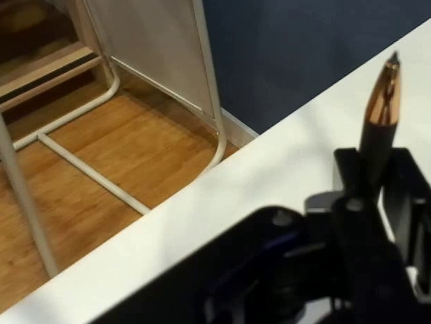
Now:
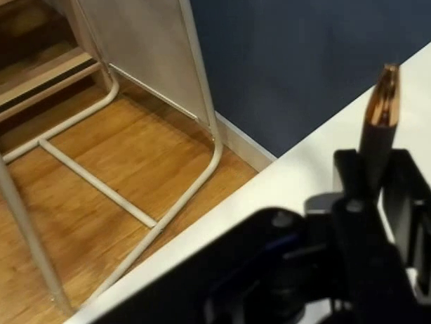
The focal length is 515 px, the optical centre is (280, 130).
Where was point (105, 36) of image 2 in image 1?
[108, 27]
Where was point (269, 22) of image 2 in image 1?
[278, 8]
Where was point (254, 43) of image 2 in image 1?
[262, 31]
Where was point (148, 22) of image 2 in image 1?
[154, 9]
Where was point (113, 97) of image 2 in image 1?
[113, 92]
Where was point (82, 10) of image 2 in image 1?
[85, 1]
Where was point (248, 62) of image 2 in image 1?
[254, 52]
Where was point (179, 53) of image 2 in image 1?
[185, 40]
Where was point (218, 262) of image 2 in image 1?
on the gripper
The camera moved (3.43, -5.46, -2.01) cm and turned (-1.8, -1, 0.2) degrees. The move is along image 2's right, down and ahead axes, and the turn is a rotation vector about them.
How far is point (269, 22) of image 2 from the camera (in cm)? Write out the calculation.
In image 1: (278, 8)
Lens distortion: small
Corrected for the turn = (278, 8) rotated by (1.8, 1, -0.2) degrees = (287, -9)
Disparity in y = -9 - 22 = -31 px
Pixels from centre = -9 - 130 = -139 px
Depth = (focal length * move down - pixels from centre * move ahead) / disparity = (515 * (-5.46) - (-139) * (-2.01)) / (-31) = (-2811.9 - 279.39) / (-31) = -3091.29 / (-31) = 99.7 cm
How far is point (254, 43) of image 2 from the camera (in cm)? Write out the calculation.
In image 1: (262, 31)
Lens distortion: small
Corrected for the turn = (262, 31) rotated by (1.8, 1, -0.2) degrees = (271, 14)
Disparity in y = 14 - 43 = -29 px
Pixels from centre = 14 - 130 = -116 px
Depth = (focal length * move down - pixels from centre * move ahead) / disparity = (515 * (-5.46) - (-116) * (-2.01)) / (-29) = (-2811.9 - 233.16) / (-29) = -3045.06 / (-29) = 105.0 cm
